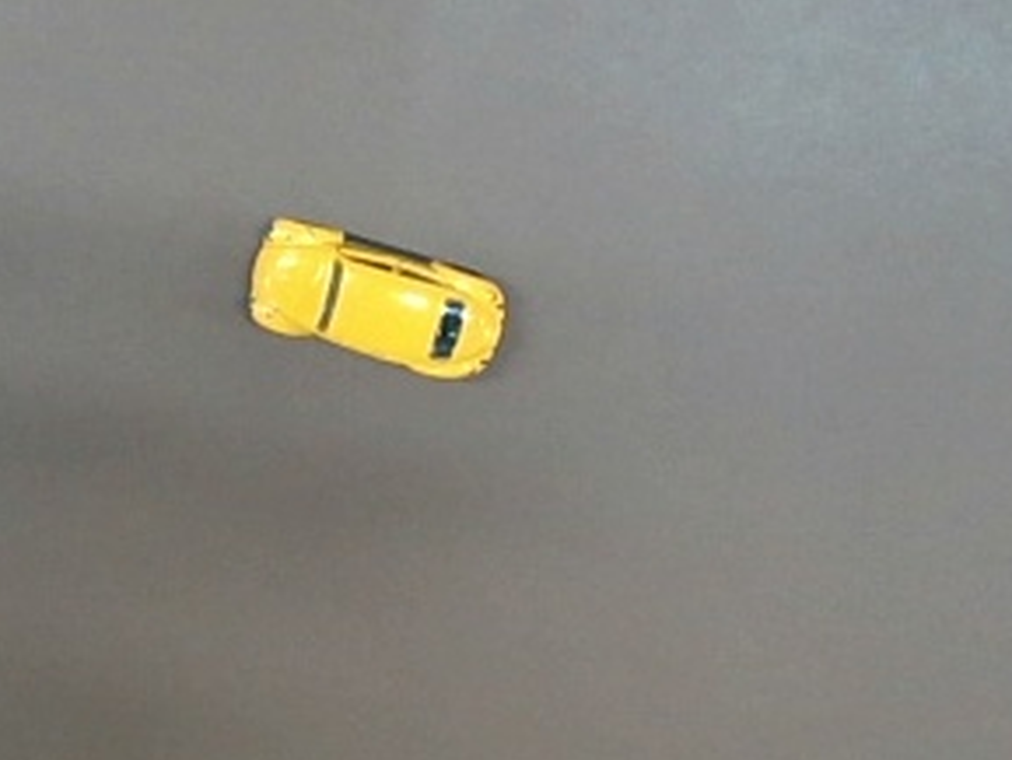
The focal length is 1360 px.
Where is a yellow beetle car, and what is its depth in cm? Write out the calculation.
Location: (407, 309)
Edges: (257, 266), (499, 335)
Apparent size = √((499 - 257)² + (335 - 266)²) = 252 px
Actual size ≈ 10.1 cm
Distance from the camera = focal length · actual size / apparent size = 1360 · 10.1 / 252 = 54.5 cm
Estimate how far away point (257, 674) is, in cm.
62.2
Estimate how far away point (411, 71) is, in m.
0.563
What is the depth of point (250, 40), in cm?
56.6
